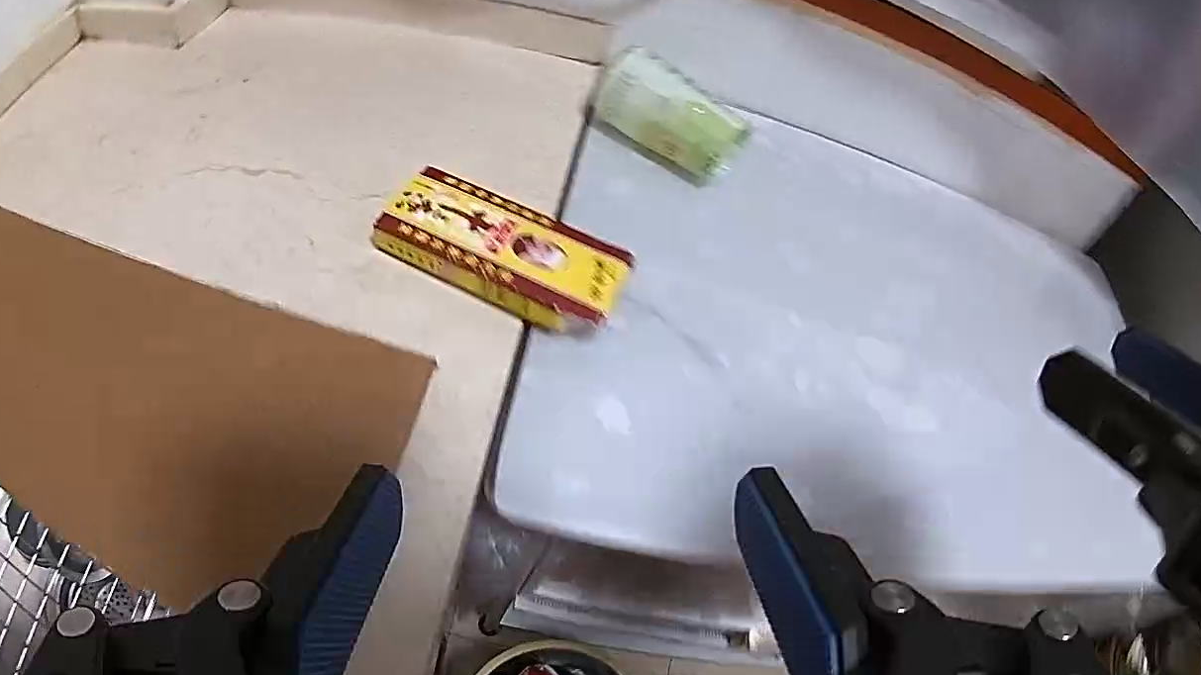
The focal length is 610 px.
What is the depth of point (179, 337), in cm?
31.7
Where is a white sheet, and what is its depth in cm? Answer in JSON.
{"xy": [836, 322], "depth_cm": 43.0}
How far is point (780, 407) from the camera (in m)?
0.378
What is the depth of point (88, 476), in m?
0.256
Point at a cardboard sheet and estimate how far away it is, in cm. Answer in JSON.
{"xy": [133, 361], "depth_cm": 30.1}
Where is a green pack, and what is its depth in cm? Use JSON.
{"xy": [667, 114], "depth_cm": 45.8}
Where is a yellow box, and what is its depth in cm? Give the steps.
Position in the image: (504, 247)
Edges: (479, 298), (522, 204)
Apparent size = sqrt((522 - 479)^2 + (298 - 204)^2) = 103 px
True size ≈ 6.8 cm
Depth = focal length * true size / apparent size = 610 * 6.8 / 103 = 40.3 cm
